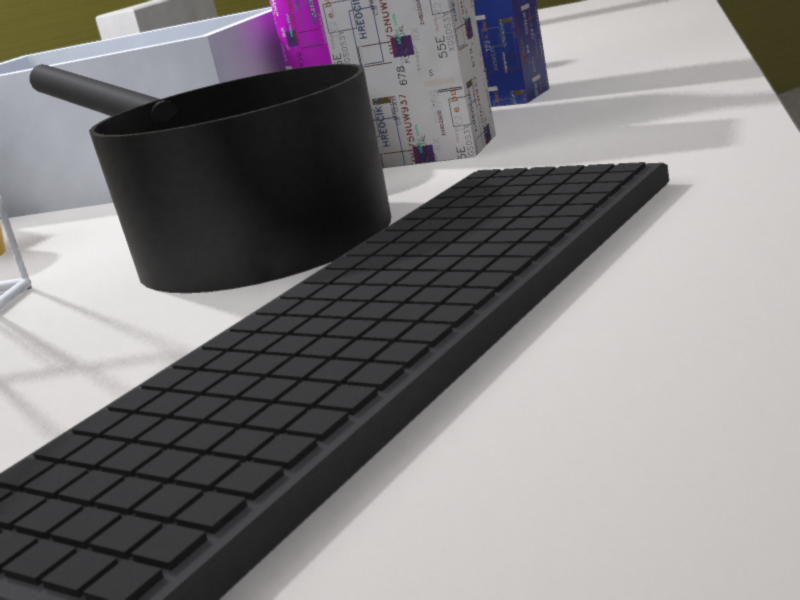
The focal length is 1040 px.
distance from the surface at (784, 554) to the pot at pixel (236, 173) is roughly 37.3cm
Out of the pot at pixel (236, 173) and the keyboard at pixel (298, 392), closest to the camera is the keyboard.
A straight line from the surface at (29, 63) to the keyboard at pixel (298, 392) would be 80.0cm long.
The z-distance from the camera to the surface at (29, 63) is 106.6cm.
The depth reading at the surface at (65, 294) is 65.1cm.
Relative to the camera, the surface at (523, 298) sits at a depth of 46.1cm.
